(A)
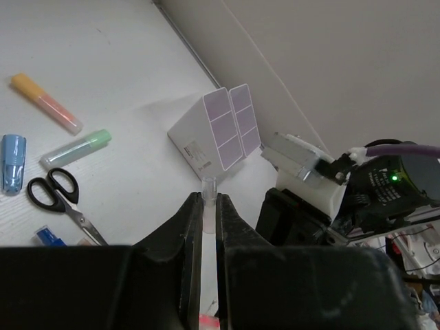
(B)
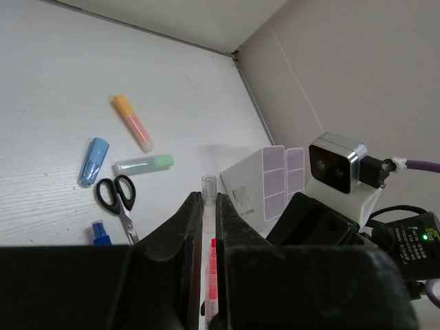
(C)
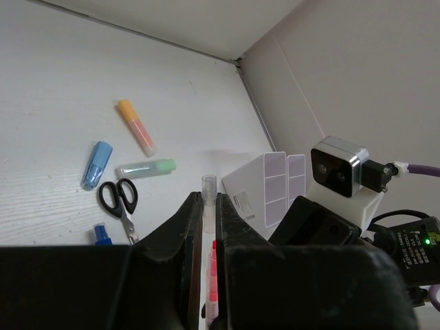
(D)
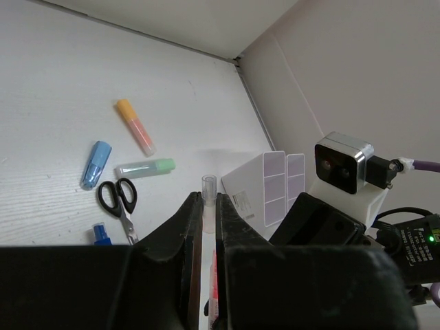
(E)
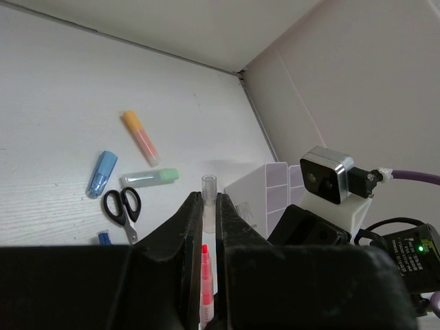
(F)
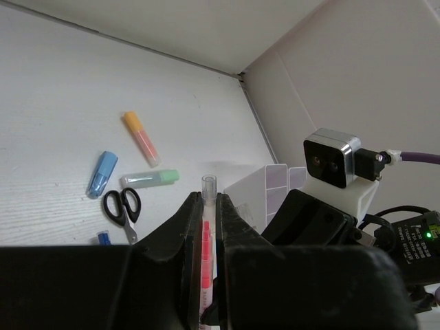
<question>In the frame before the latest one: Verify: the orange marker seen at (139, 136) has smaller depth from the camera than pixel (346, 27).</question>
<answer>yes</answer>
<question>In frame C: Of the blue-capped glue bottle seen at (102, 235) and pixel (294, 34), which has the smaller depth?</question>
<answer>Between the blue-capped glue bottle seen at (102, 235) and pixel (294, 34), the one closer to the camera is the blue-capped glue bottle seen at (102, 235).</answer>
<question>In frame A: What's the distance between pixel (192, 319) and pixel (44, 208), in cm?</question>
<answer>The 3D distance between pixel (192, 319) and pixel (44, 208) comes to 37.0 cm.</answer>
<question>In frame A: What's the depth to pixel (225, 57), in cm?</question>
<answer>The estimated depth of pixel (225, 57) from the camera is 83.1 cm.</answer>
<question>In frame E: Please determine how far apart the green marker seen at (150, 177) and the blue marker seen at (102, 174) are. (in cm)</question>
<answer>A straight line from the green marker seen at (150, 177) to the blue marker seen at (102, 174) would be 8.8 cm long.</answer>
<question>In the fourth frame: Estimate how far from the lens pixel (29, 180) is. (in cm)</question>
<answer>The photo places pixel (29, 180) at a depth of 36.3 cm.</answer>
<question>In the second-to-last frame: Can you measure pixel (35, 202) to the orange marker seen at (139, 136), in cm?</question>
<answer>A string stretched from pixel (35, 202) to the orange marker seen at (139, 136) would measure 21.3 cm.</answer>
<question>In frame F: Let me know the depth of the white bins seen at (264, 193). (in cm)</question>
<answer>From where the picture was taken, the white bins seen at (264, 193) are about 56.5 cm away.</answer>
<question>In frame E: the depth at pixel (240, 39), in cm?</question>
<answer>The depth at pixel (240, 39) is 79.4 cm.</answer>
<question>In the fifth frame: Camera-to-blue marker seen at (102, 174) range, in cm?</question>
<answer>The camera is separated from the blue marker seen at (102, 174) by 43.8 cm.</answer>
